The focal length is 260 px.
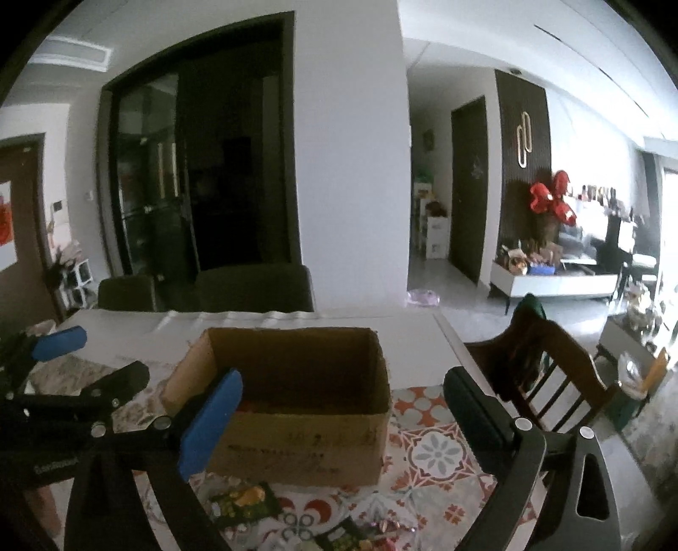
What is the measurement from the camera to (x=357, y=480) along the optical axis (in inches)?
9.60

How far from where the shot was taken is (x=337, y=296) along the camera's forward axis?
1.52 metres

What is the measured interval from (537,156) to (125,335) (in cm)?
313.2

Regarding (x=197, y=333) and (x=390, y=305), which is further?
(x=390, y=305)

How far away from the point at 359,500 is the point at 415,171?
432.8 centimetres

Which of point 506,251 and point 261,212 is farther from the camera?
point 506,251

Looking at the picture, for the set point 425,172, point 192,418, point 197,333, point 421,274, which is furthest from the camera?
point 425,172

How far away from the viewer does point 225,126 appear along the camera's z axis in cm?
123.8

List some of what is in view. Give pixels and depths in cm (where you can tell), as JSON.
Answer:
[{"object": "wooden chair", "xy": [571, 350]}, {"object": "open cardboard box", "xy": [297, 445], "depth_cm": 20.8}, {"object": "green packet", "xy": [243, 503], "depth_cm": 21.6}]

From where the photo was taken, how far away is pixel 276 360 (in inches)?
13.43

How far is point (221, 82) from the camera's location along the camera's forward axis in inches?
43.25

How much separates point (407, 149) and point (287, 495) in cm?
142.9

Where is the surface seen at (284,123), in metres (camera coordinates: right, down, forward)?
(-0.303, -0.867, 1.118)

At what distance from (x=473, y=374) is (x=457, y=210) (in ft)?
10.16

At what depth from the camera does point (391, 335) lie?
1.877 ft

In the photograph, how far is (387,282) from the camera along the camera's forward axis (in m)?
1.49

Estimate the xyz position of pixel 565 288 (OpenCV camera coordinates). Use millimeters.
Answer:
(2201, -30, 1892)

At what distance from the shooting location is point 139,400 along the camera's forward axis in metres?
0.36
